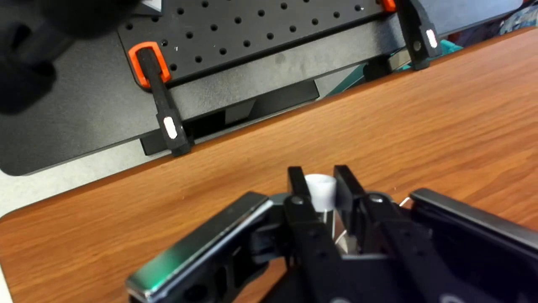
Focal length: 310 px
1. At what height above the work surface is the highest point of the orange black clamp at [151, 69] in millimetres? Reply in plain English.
It reaches 23 mm.
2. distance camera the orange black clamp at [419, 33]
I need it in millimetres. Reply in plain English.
I'd estimate 302 mm.
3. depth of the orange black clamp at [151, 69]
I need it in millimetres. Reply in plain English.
Close to 274 mm.
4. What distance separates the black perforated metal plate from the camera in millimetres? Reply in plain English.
Maybe 301 mm.
